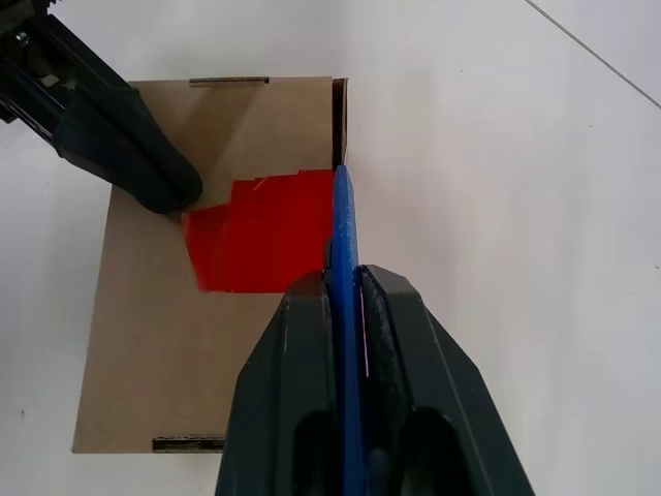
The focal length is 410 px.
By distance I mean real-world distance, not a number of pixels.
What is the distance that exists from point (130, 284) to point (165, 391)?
38 mm

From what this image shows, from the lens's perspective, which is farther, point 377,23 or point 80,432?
point 377,23

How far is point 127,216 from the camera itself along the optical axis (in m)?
0.146

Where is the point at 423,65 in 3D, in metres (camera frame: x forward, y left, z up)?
(0.243, -0.061, 0.109)

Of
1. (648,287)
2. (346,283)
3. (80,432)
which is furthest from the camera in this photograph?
(648,287)

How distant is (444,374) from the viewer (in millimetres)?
61

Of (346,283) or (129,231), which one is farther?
(129,231)

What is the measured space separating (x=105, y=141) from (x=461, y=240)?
164mm

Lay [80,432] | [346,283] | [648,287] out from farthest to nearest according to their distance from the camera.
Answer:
[648,287]
[80,432]
[346,283]

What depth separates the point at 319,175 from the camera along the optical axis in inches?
5.80

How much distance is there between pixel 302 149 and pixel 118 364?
9.6 cm

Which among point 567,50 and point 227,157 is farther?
point 567,50

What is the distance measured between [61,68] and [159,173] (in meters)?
0.048

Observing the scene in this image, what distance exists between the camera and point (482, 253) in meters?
0.207

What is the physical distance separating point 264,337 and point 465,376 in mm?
33

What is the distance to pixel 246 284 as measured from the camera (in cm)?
13.6

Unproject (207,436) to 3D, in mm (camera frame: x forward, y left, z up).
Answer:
(122, 35, -57)

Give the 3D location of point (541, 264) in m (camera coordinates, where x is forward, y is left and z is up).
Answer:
(0.205, -0.111, -0.009)

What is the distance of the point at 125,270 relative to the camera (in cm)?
14.0

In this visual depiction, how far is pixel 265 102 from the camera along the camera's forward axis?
0.157 meters

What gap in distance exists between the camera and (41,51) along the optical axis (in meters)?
0.134

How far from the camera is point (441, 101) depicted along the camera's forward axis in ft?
0.773
